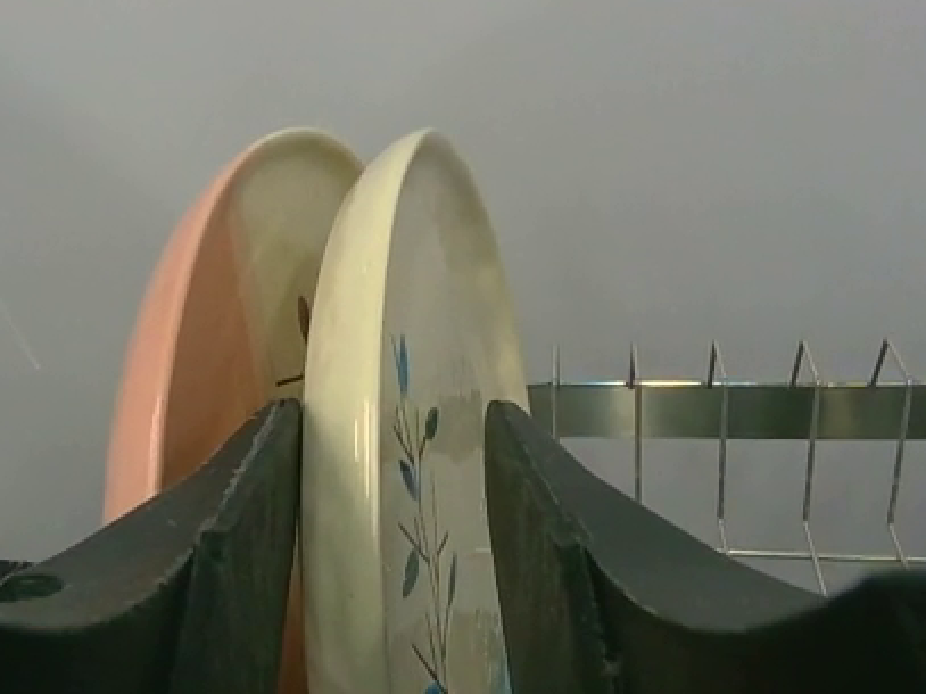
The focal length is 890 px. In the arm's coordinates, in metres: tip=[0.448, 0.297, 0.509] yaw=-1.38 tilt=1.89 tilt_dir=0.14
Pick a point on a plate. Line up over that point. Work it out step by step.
Plate: at (428, 683)
Where the gripper would land: (389, 424)
Gap right in the image ≈ -0.001 m
Gap up in the image ≈ -0.010 m
Image right, in the arm's axes = (cos(yaw), sin(yaw)) = (cos(-1.38), sin(-1.38)) = (0.190, -0.982)
Image up, in the arm's axes = (-sin(yaw), cos(yaw)) = (0.982, 0.190)
Move = gap right × image right + gap up × image up = -0.001 × (0.190, -0.982) + (-0.010) × (0.982, 0.190) = (-0.010, -0.001) m
Target = tip + move = (0.448, 0.297) + (-0.010, -0.001) = (0.438, 0.296) m
Distance to move = √((-0.010)² + (-0.001)²) = 0.010 m
Lined up before moving (within 0.02 m)? 0.010 < 0.02, so yes
